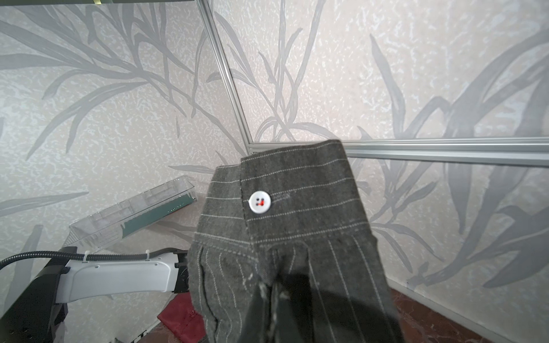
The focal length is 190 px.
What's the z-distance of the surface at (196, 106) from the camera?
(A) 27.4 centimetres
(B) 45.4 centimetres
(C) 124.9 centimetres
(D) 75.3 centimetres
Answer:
(D) 75.3 centimetres
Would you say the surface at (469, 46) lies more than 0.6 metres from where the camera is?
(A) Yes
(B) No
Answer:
(B) No
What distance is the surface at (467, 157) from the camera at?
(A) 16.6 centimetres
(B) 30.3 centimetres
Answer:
(B) 30.3 centimetres
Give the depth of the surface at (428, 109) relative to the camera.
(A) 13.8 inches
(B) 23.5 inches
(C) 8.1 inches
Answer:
(A) 13.8 inches
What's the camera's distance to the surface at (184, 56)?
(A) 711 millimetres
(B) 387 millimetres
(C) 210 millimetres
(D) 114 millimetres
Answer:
(A) 711 millimetres
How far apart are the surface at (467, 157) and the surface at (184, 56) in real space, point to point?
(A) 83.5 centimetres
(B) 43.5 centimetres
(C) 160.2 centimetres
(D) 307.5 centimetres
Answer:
(A) 83.5 centimetres
